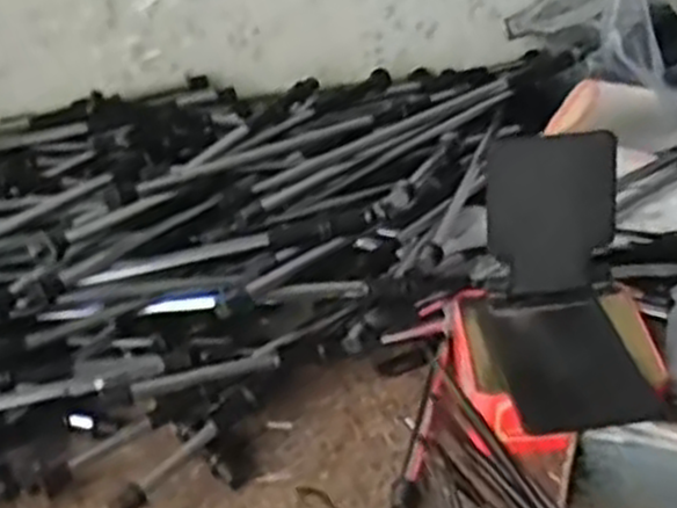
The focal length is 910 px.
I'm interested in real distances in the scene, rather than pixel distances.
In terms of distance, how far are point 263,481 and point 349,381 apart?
9.6 cm

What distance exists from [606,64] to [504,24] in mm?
129

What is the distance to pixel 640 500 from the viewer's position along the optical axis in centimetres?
47.6

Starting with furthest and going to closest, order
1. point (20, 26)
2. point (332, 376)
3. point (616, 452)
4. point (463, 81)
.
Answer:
point (463, 81) → point (20, 26) → point (332, 376) → point (616, 452)

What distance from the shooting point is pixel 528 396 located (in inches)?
22.18

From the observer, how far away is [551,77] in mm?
788

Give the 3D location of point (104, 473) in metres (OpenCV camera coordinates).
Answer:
(-0.139, 0.131, 0.564)

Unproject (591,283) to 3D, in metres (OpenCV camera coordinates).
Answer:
(0.156, 0.018, 0.552)

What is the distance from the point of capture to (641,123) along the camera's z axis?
0.74m

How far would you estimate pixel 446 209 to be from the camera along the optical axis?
0.65 meters

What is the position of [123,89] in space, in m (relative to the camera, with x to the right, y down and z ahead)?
(-0.180, -0.139, 0.777)

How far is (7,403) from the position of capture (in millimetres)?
565

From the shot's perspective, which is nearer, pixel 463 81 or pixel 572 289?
pixel 572 289

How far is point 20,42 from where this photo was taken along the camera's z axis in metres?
0.73

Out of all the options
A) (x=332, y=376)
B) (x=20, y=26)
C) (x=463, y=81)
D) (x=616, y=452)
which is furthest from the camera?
(x=463, y=81)

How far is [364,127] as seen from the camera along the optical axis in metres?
0.74

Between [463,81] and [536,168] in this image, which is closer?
[536,168]

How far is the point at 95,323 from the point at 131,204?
85 mm

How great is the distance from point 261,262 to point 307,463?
0.423ft

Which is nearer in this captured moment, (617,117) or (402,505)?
(402,505)

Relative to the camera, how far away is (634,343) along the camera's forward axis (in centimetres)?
54.5

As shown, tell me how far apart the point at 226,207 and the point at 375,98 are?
0.701 feet

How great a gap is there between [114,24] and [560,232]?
419 mm
